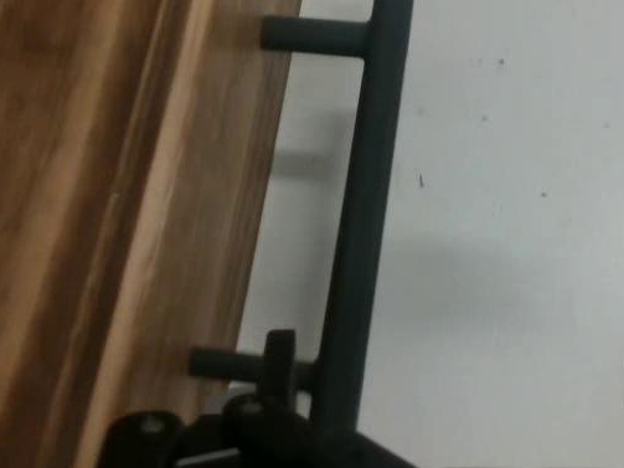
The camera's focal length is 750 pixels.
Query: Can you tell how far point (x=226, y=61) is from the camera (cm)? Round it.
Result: Around 24 cm.
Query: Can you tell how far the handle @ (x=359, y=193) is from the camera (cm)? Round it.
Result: Around 25 cm.
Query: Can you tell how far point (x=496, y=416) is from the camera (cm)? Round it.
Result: Around 29 cm.
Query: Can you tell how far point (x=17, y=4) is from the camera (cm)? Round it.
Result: Around 21 cm.
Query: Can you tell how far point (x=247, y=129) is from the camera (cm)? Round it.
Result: Around 28 cm.
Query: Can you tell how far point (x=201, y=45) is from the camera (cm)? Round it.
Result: Around 22 cm.
